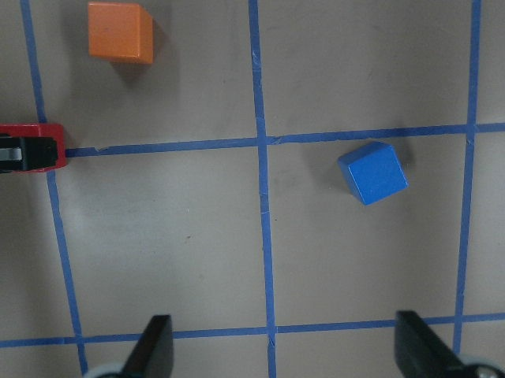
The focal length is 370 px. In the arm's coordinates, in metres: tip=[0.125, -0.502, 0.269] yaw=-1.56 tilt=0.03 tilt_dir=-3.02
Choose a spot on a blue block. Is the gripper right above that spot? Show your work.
Blue block: at (374, 176)
Spot straight below the gripper: (265, 207)
Error right in the picture ≈ 0.109 m
Error up in the picture ≈ 0.039 m
Picture right, in the arm's axes = (cos(yaw), sin(yaw)) = (cos(-1.56), sin(-1.56)) = (0.011, -1.000)
Picture up, in the arm's axes = (-sin(yaw), cos(yaw)) = (1.000, 0.011)
Move = error right · picture right + error up · picture up = 0.109 · (0.011, -1.000) + 0.039 · (1.000, 0.011) = (0.040, -0.109) m
New position = tip + move = (0.125, -0.502) + (0.040, -0.109) = (0.165, -0.611) m
Distance to move = √(0.040² + (-0.109)²) = 0.116 m
Lined up (within 0.02 m)? 0.116 ≥ 0.02, so no
